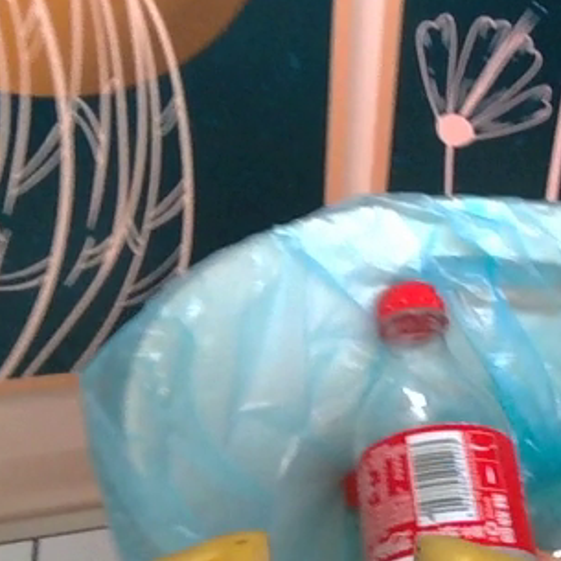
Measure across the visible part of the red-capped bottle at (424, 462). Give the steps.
Physical span: about 5.8 cm
Edge pixels: (357, 464), (515, 460)
Span in the image = sqrt((515 - 357)^2 + (464 - 460)^2) = 158 px
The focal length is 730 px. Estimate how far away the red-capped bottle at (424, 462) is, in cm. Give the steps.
Distance from the camera = focal length * physical span / span in the image = 730 * 5.8 / 158 = 26.8 cm
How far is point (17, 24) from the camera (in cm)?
39.7
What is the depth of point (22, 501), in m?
0.56
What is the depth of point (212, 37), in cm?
42.7
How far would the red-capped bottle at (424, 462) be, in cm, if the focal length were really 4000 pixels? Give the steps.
Distance from the camera = focal length * physical span / span in the image = 4000 * 5.8 / 158 = 146.8 cm
